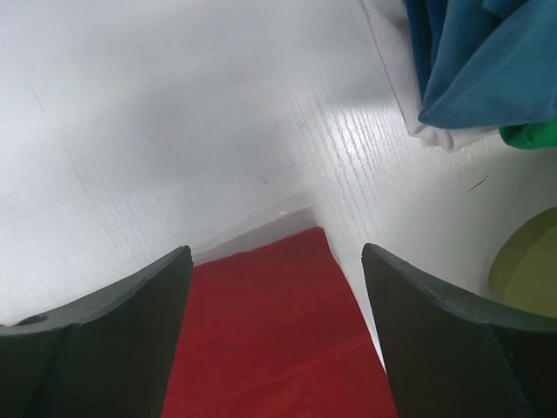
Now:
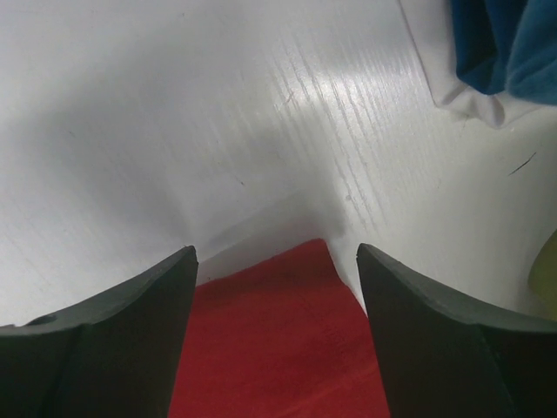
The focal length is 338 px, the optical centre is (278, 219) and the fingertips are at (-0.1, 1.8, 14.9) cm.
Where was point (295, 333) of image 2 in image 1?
[296, 303]
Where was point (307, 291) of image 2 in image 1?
[307, 268]
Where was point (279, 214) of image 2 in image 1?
[290, 206]
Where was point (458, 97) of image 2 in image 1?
[424, 129]
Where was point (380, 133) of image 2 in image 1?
[369, 152]
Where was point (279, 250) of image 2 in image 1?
[287, 234]
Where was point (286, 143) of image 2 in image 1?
[299, 154]
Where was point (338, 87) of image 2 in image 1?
[339, 117]
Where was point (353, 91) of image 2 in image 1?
[349, 121]
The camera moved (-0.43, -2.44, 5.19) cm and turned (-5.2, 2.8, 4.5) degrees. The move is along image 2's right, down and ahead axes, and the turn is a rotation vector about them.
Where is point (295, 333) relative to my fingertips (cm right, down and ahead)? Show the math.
Match in image 1: (296, 303)
Lens distortion: small
With the camera's turn undone = (296, 303) rotated by (5.2, -2.8, -4.5) degrees = (285, 270)
Shift in y = 270 - 333 = -63 px
Pixels from centre = 270 - 219 = 51 px
Depth = (focal length · move down - pixels from centre · move ahead) / shift = (338 · (-2.44) - 51 · 5.19) / (-63) = (-824.72 - 264.69) / (-63) = -1089.41 / (-63) = 17.3 cm
Right of the camera = (x - centre x) · depth / focal length = (295 - 278) · 17.3 / 338 = 0.9 cm
Down from the camera = (y - centre y) · depth / focal length = (333 - 219) · 17.3 / 338 = 5.8 cm
From the fingertips = (right, down, depth) - fingertips = (0.9, 5.8, 17.3) - (-0.1, 1.8, 14.9) = (1.0, 4.0, 2.4) cm
Between the fingers? no
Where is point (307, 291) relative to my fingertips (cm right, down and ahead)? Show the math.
Match in image 1: (307, 268)
Lens distortion: small
With the camera's turn undone = (307, 268) rotated by (5.2, -2.8, -4.5) degrees = (293, 235)
Shift in y = 235 - 291 = -56 px
Pixels from centre = 235 - 219 = 16 px
Depth = (focal length · move down - pixels from centre · move ahead) / shift = (338 · (-2.44) - 16 · 5.19) / (-56) = (-824.72 - 83.04) / (-56) = -907.76 / (-56) = 16.2 cm
Right of the camera = (x - centre x) · depth / focal length = (307 - 278) · 16.2 / 338 = 1.4 cm
Down from the camera = (y - centre y) · depth / focal length = (291 - 219) · 16.2 / 338 = 3.5 cm
From the fingertips = (right, down, depth) - fingertips = (1.4, 3.5, 16.2) - (-0.1, 1.8, 14.9) = (1.5, 1.7, 1.3) cm
Between the fingers? no
